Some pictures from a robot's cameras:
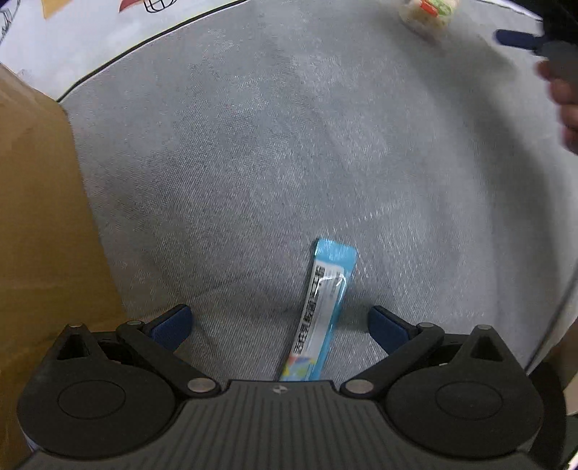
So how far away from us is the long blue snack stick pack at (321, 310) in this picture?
approx. 0.136 m
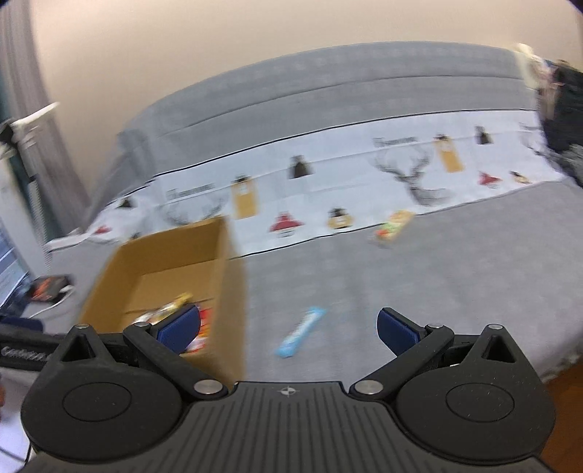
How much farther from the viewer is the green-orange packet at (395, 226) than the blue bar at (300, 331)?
approx. 0.132 m
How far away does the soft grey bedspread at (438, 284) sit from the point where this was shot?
approx. 0.437 m
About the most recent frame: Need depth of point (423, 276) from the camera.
approx. 0.462 m
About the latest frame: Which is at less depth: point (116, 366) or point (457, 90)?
point (116, 366)
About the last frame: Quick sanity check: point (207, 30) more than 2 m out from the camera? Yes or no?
no
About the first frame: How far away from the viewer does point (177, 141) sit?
approx. 0.141 m
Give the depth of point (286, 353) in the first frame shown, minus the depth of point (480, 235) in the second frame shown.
-0.367 m
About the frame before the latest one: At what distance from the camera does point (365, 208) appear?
approx. 0.140 m
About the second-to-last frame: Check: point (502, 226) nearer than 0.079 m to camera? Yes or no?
no
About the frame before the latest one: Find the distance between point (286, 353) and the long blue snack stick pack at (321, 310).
approx. 0.030 m
